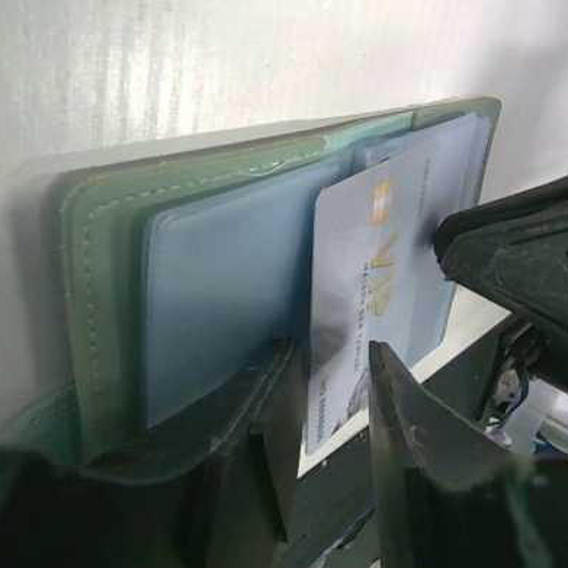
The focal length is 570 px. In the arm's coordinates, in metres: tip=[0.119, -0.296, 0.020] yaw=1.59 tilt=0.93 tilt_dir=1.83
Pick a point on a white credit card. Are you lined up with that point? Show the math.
White credit card: pixel (379, 289)
Spot straight below the gripper: (318, 338)
Gap right in the image: about 0.028 m
Gap up in the image: about -0.003 m
Image right, in the arm's axes = (cos(yaw), sin(yaw)) = (cos(1.59), sin(1.59)) = (-0.019, 1.000)
Image up, in the arm's axes = (-sin(yaw), cos(yaw)) = (-1.000, -0.019)
Move = gap right * image right + gap up * image up = 0.028 * (-0.019, 1.000) + (-0.003) * (-1.000, -0.019) = (0.002, 0.028) m
New position = tip + move = (0.119, -0.296) + (0.002, 0.028) = (0.121, -0.268) m
Length of the move = sqrt(0.002^2 + 0.028^2) = 0.028 m
Lined up (within 0.02 m)? 0.028 >= 0.02, so no
